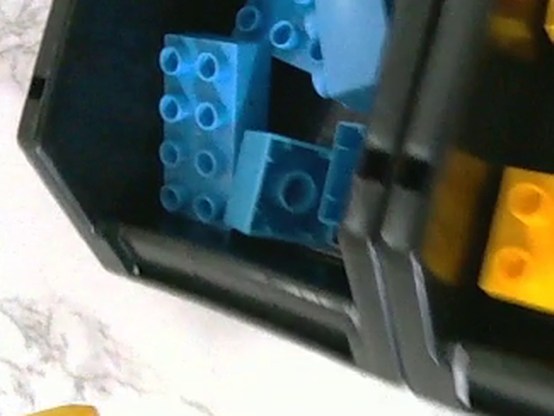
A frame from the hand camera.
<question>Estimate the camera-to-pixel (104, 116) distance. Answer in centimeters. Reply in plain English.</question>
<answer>It's about 21.9 cm away.</answer>
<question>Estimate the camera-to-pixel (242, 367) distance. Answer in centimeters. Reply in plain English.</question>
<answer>It's about 25.0 cm away.</answer>
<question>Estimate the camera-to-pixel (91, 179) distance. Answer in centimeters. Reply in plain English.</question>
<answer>It's about 22.2 cm away.</answer>
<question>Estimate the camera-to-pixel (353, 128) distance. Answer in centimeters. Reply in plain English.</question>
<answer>It's about 20.8 cm away.</answer>
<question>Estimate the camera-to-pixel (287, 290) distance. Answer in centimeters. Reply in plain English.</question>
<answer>It's about 19.3 cm away.</answer>
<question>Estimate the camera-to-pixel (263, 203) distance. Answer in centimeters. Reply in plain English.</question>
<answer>It's about 21.3 cm away.</answer>
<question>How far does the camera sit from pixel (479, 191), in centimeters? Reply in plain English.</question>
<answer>I'd estimate 15.5 cm.</answer>
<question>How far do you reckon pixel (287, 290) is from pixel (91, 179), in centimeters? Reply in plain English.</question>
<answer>~7.6 cm</answer>
